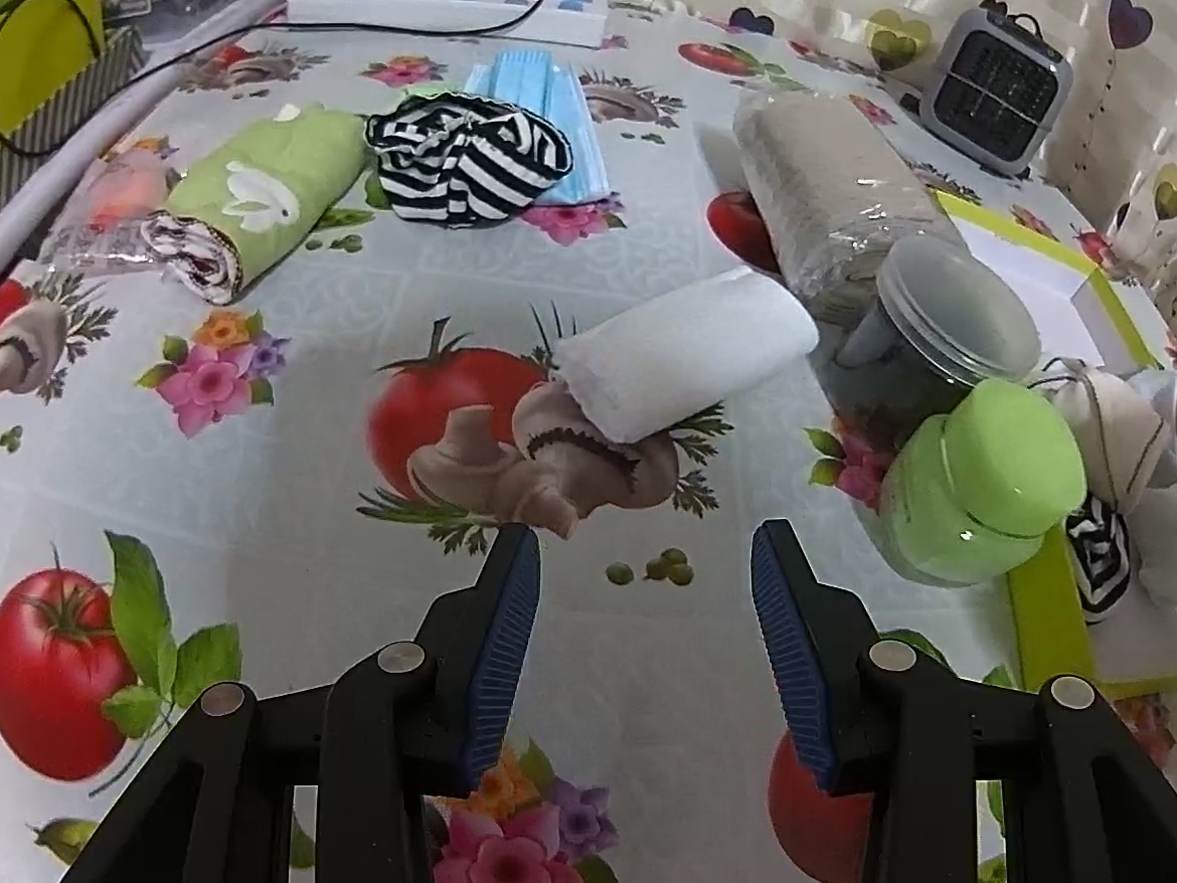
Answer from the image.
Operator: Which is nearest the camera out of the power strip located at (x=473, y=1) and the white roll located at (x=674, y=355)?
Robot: The nearer one is the white roll.
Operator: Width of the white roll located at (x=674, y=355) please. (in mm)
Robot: About 43 mm.
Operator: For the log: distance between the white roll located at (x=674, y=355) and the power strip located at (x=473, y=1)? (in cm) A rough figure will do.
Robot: I'd say 36 cm.
